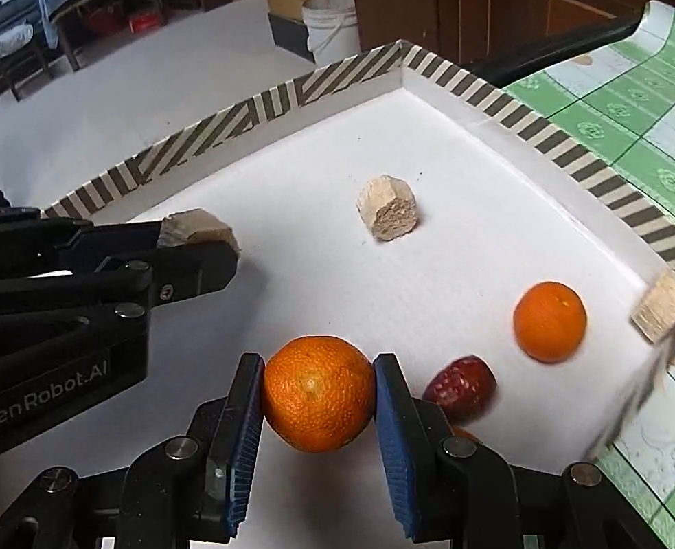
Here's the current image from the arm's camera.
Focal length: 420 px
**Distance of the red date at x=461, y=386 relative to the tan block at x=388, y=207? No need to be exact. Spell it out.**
Eight centimetres

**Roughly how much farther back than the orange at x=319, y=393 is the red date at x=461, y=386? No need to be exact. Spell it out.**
Four centimetres

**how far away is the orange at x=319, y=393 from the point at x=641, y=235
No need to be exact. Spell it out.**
Sixteen centimetres

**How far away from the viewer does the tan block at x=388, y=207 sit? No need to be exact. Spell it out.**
Eighteen centimetres

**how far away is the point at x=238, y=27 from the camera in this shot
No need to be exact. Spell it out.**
Two hundred forty-seven centimetres

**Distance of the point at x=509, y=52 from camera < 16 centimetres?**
No

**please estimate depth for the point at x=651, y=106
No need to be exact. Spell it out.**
Twenty-six centimetres

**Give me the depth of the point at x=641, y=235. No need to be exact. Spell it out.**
Sixteen centimetres

